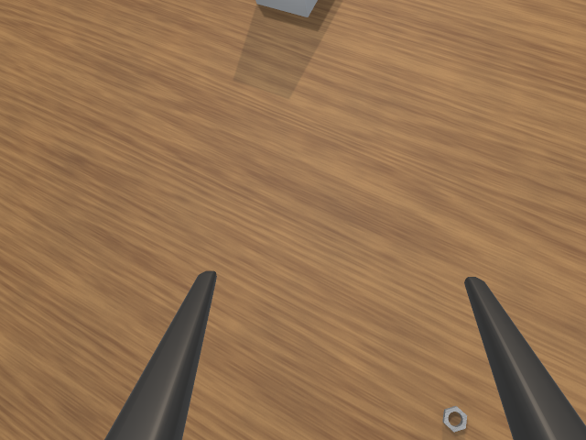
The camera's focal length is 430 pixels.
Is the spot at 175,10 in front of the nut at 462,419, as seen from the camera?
No.

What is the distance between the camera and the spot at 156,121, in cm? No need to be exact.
39 centimeters.

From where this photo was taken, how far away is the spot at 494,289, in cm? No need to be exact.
29 centimeters.

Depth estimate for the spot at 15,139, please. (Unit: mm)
408 millimeters.

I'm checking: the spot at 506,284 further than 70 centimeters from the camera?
No.

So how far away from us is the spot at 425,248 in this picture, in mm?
308 millimeters.

